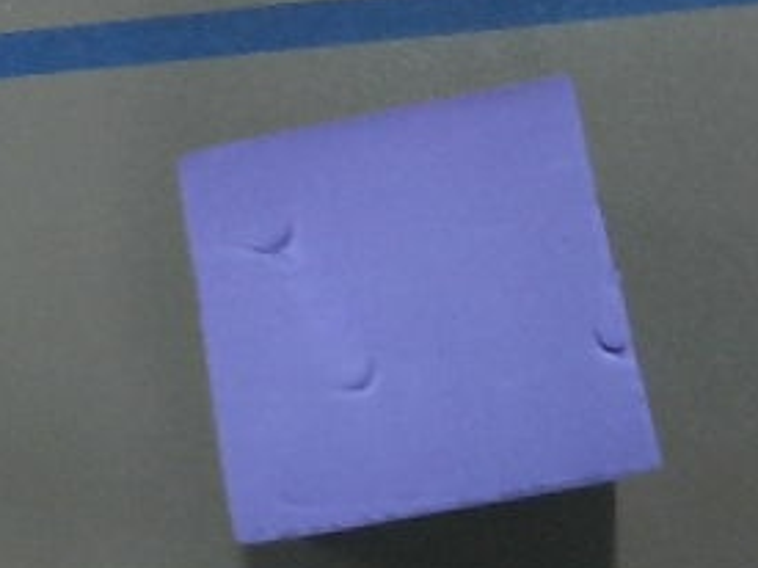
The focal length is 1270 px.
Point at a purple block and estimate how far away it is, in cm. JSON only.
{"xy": [417, 318], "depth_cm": 19.4}
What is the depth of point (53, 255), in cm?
26.6
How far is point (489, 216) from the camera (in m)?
0.196
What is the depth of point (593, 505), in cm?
24.5
